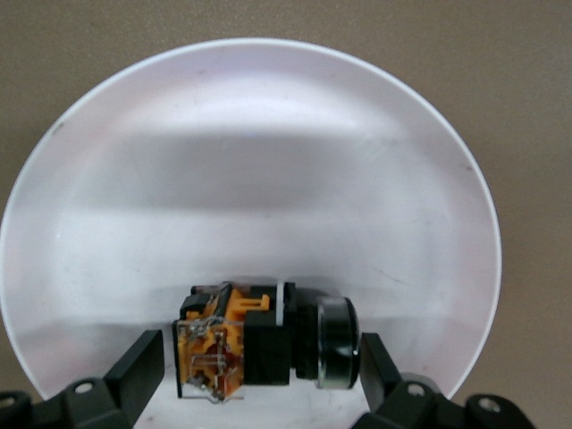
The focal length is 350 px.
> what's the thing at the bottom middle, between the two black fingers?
a push button switch
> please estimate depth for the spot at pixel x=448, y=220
about 13.5 cm
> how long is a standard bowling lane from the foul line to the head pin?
it's 60 feet, or about 18.3 metres.
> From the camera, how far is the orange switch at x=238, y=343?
about 12.3 cm
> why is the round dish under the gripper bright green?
it isn't green, the round dish is a whitish colour.
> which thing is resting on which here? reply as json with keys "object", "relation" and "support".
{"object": "orange and black part", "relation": "on", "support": "round white dish"}
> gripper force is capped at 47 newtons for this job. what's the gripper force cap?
47 newtons
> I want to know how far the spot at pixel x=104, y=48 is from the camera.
about 11.9 cm
